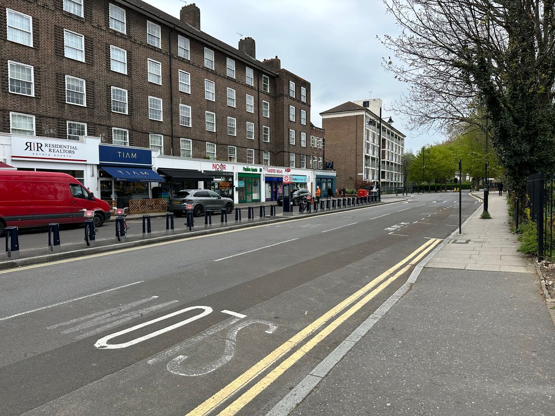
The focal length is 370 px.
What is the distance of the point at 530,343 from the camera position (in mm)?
4215

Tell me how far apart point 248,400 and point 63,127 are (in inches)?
971

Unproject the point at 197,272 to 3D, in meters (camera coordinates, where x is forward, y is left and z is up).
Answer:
(7.92, 1.72, -1.38)

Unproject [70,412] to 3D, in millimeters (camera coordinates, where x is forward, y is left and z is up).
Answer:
(3012, 1694, -1675)

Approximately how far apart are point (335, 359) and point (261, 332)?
1120mm

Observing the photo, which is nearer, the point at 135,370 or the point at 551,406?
the point at 551,406

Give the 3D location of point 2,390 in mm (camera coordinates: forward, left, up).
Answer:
(3324, 2493, -1656)

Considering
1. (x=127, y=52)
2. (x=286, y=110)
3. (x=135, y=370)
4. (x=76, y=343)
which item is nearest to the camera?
(x=135, y=370)

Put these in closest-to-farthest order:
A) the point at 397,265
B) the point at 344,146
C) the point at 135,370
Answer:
the point at 135,370 → the point at 397,265 → the point at 344,146

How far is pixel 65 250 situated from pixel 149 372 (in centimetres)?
841

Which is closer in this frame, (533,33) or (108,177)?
(533,33)

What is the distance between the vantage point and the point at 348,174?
72625 mm

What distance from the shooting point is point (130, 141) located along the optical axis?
2703 cm

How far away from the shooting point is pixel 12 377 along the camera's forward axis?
3.57 metres

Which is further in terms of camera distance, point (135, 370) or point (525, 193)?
point (525, 193)

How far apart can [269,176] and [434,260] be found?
109 feet

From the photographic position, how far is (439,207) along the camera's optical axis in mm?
30422

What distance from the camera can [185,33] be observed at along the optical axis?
102 ft

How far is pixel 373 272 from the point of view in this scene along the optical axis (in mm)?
8055

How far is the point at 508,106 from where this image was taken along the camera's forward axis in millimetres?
12781

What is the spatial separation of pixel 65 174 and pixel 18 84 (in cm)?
879

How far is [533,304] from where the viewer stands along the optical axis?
558 centimetres

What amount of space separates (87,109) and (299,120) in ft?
93.1
